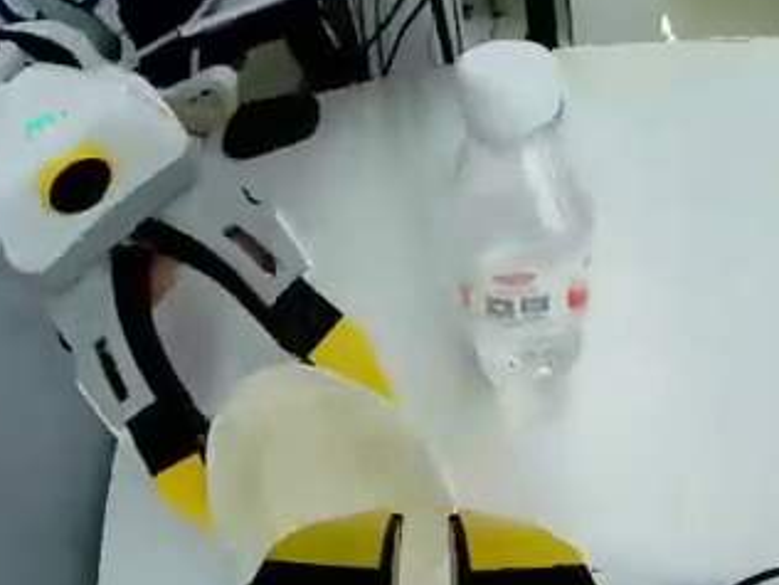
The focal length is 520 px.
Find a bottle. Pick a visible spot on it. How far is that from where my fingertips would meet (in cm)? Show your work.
Where the fingertips would meet: pixel (463, 497), depth ≈ 12.8 cm
Bottle: pixel (523, 208), depth ≈ 17.0 cm
Ahead = object depth - fingertip depth = 17.0 - 12.8 = 4.2 cm
Right of the fingertips ≈ 2.3 cm
Down from the fingertips ≈ -8.1 cm
Distance = √(ahead² + right² + down²) = √(4.2² + 2.3² + (-8.1)²) = 9.4 cm
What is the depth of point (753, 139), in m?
0.355
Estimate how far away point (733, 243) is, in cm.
29.8
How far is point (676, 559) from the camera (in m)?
0.195
